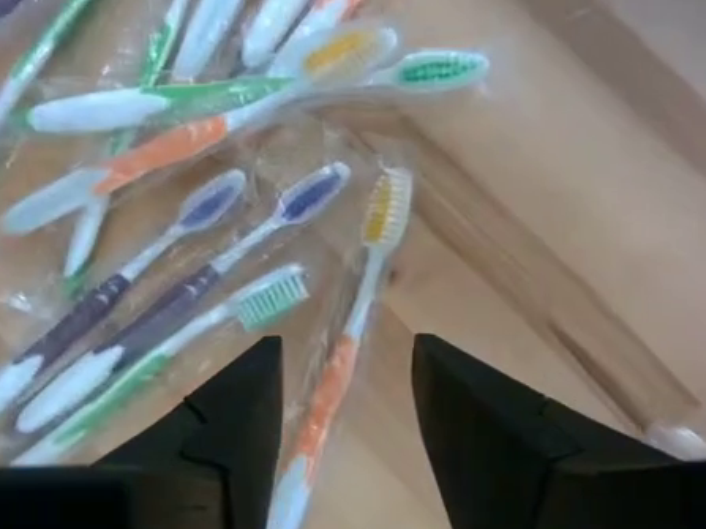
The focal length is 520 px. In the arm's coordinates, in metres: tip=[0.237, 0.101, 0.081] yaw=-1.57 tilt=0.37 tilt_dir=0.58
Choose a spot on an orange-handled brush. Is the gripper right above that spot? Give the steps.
Orange-handled brush: at (337, 365)
Spot straight below the gripper: (389, 313)
Gap right in the picture ≈ -0.020 m
Gap up in the picture ≈ -0.020 m
Picture right, in the arm's axes = (cos(yaw), sin(yaw)) = (cos(-1.57), sin(-1.57)) = (0.001, -1.000)
Picture up, in the arm's axes = (-sin(yaw), cos(yaw)) = (1.000, 0.001)
Move = gap right × picture right + gap up × picture up = -0.020 × (0.001, -1.000) + (-0.020) × (1.000, 0.001) = (-0.020, 0.020) m
Goal = tip + move = (0.237, 0.101) + (-0.020, 0.020) = (0.217, 0.121) m
Length of the move = √((-0.020)² + 0.020²) = 0.028 m
Lined up (within 0.02 m)? 0.028 ≥ 0.02, so no
